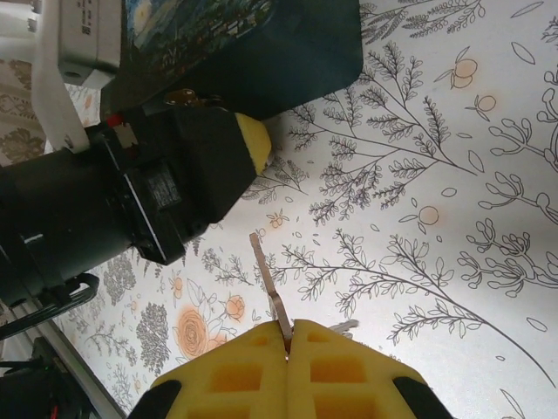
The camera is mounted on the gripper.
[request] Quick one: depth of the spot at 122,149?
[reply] I'd estimate 5.2 in.
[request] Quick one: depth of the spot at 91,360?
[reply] I'd estimate 15.2 in.
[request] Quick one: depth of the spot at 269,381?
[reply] I'd estimate 2.5 in.
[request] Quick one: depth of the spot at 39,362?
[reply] I'd estimate 17.9 in.
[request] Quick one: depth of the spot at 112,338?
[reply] I'd estimate 14.1 in.
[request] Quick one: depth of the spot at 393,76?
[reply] I'd estimate 7.0 in.
